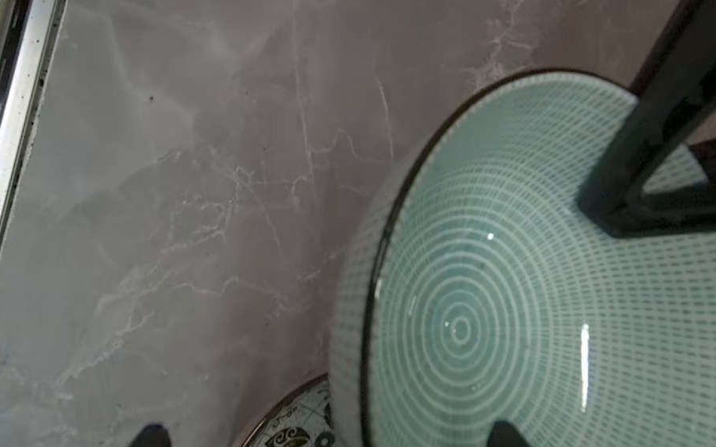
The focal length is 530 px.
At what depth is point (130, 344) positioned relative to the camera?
0.729 ft

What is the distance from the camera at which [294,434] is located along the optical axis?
0.240 m

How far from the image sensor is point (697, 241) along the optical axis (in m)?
0.148

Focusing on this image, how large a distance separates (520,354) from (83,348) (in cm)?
16.5

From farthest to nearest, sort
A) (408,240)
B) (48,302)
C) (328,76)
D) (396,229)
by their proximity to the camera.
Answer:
(328,76) > (48,302) > (408,240) > (396,229)

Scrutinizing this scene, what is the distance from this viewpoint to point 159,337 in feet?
0.746

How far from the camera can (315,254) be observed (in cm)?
26.1

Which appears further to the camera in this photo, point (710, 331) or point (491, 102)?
point (710, 331)

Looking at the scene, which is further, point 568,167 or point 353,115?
point 353,115

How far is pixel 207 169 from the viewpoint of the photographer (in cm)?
23.8

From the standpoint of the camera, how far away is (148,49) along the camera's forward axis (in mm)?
227

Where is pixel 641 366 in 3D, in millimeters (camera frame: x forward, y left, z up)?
(153, -76, -34)

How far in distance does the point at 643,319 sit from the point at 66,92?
22.1 centimetres

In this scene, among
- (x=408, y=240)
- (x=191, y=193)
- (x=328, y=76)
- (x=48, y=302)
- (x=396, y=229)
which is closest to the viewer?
(x=396, y=229)

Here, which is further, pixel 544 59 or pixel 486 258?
pixel 544 59

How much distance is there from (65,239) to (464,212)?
6.31 inches

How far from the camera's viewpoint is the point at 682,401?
14.7 centimetres

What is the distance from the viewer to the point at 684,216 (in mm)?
128

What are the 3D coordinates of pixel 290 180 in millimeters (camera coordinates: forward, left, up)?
(256, 33, 20)

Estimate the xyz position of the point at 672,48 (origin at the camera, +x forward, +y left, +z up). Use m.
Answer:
(0.114, -0.067, 0.036)

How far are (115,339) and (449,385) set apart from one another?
0.142 m

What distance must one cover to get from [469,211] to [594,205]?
0.032 meters

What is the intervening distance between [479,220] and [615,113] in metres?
0.043
